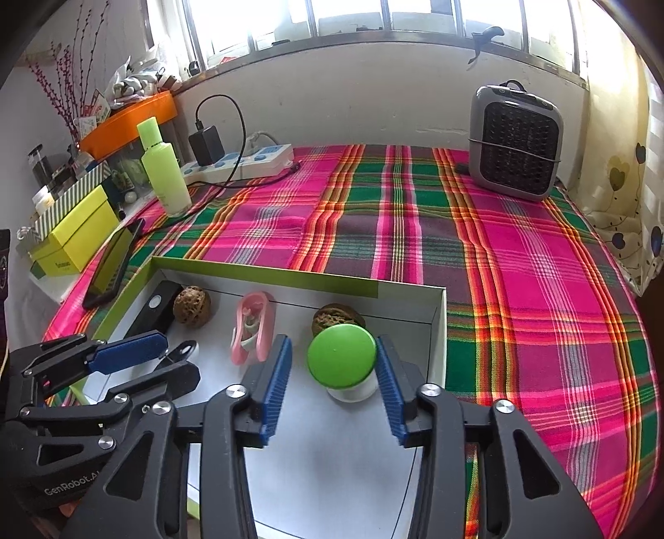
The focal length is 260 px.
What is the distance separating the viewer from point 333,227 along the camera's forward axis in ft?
0.764

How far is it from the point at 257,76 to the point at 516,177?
507 mm

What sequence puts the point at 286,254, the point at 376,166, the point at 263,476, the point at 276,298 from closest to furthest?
the point at 263,476
the point at 276,298
the point at 286,254
the point at 376,166

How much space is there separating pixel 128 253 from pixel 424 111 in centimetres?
54.4

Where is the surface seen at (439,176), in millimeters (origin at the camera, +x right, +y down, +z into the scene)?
(141, -131, 288)

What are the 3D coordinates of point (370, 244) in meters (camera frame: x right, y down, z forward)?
(0.034, -0.029, 0.213)

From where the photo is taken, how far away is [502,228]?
0.207 m

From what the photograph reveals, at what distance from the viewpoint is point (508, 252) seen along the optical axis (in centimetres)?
18.4

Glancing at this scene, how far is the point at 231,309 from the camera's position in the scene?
18.1 cm

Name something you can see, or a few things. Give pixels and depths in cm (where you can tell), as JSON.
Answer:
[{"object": "yellow box", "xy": [75, 245]}, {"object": "small grey heater", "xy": [515, 141], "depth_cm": 19.3}, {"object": "plaid tablecloth", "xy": [519, 270], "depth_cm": 16.9}]

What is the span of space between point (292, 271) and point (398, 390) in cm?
9.6

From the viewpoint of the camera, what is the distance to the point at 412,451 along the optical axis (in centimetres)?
10.2

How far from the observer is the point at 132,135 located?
0.344 m

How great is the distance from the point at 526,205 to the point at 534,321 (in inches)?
6.95

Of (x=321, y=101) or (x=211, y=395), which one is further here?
(x=321, y=101)

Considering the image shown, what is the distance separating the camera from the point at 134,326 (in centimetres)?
15.5

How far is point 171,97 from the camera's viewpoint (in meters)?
0.398

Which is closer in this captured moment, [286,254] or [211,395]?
[211,395]
